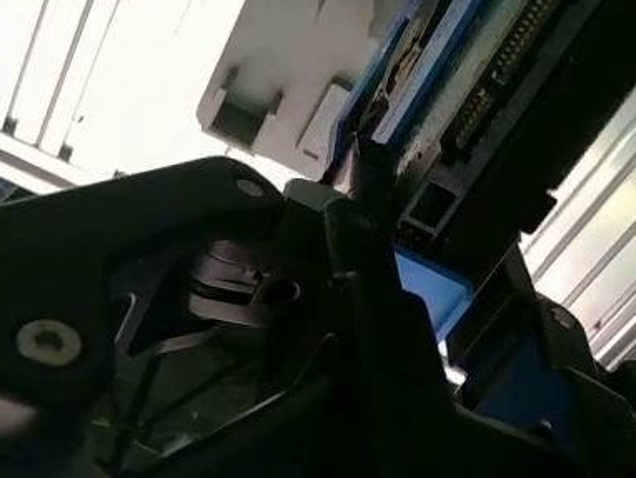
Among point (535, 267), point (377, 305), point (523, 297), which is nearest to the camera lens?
point (377, 305)

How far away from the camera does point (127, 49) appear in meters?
0.449

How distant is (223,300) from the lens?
0.112 m

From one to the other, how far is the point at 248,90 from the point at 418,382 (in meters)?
0.387

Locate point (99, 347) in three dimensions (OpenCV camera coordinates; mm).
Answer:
(-24, 12, 75)

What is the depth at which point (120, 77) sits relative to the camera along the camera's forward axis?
46.0 cm

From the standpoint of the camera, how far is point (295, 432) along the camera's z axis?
0.259 feet

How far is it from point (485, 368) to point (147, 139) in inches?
15.63

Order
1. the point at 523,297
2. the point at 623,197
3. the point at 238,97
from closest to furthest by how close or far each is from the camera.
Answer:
the point at 523,297 → the point at 238,97 → the point at 623,197

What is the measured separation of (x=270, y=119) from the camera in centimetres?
44.8

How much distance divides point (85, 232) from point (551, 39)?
83 mm

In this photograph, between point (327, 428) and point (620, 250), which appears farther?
point (620, 250)

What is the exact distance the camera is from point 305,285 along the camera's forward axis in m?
0.116

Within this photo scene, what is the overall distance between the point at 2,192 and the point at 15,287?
1.484 m

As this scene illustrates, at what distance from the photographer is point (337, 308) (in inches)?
3.86

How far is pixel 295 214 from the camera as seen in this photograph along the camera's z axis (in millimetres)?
119

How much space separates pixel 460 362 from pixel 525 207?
0.034 m

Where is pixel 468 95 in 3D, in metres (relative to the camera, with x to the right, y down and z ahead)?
(0.029, -0.028, 0.125)

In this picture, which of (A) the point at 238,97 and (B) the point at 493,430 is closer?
(B) the point at 493,430

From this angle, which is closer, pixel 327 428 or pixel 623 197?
pixel 327 428

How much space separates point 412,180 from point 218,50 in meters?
0.341

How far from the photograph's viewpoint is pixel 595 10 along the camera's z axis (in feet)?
0.356

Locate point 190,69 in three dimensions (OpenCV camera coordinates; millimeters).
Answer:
(-84, -114, 452)
